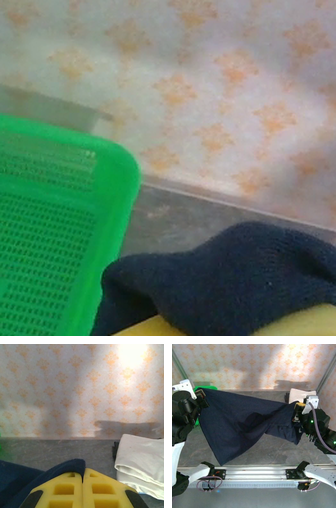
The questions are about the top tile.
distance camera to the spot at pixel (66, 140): 0.67 meters
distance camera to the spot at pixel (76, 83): 0.70 meters
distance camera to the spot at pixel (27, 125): 0.68 meters
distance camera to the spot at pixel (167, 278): 0.09 meters
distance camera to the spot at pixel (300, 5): 0.56 meters
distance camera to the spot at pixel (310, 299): 0.08 meters
